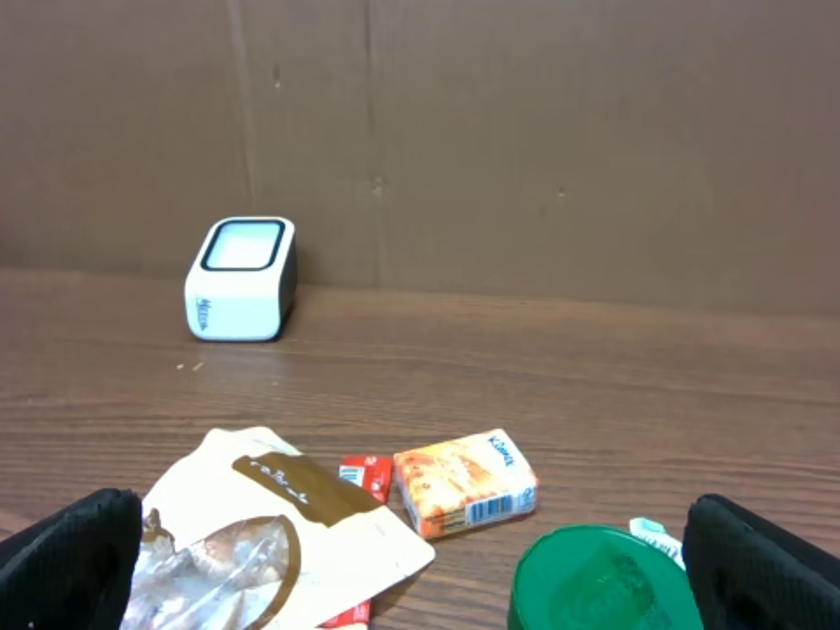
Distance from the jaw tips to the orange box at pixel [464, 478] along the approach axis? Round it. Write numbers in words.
nineteen centimetres
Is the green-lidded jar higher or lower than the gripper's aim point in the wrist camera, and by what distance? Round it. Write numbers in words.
ten centimetres down
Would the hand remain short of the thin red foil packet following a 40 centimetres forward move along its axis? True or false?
false
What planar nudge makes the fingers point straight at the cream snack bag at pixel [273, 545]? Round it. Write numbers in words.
seven centimetres left; fifteen centimetres down
